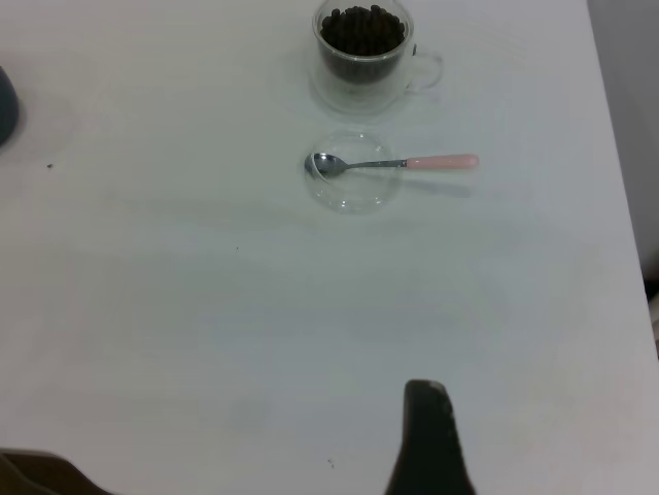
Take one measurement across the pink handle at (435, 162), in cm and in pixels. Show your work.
Physical size ≈ 6.0 cm
Edge pixels: (407, 164), (478, 161)
Apparent size = √((478 - 407)² + (164 - 161)²) = 71 px
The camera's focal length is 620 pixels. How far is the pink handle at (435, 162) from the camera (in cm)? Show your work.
Depth = focal length · physical size / apparent size = 620 · 6.0 / 71 = 52.4 cm
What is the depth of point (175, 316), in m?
0.484
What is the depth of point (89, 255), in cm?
50.4
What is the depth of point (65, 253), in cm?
50.4
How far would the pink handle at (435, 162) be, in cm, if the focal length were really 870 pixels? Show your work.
Depth = focal length · physical size / apparent size = 870 · 6.0 / 71 = 73.5 cm
